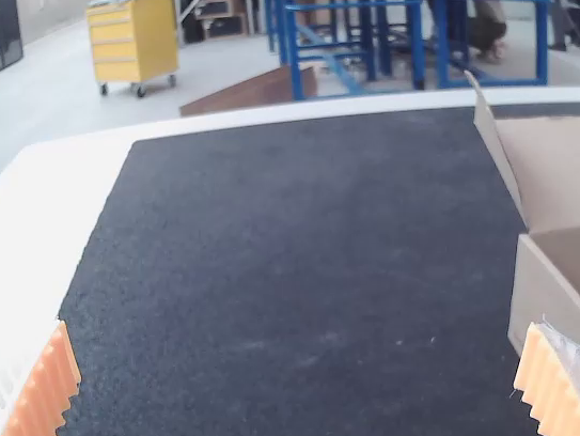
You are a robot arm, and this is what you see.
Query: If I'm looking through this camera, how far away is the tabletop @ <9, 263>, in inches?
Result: approximately 23.7 in
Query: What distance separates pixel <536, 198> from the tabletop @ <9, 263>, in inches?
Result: approximately 21.5 in
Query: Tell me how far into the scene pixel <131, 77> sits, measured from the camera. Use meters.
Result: approximately 4.133 m
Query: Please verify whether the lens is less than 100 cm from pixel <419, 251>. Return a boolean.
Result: true
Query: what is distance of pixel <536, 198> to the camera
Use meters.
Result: approximately 0.385 m
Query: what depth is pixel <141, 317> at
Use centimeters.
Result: approximately 48.1 cm
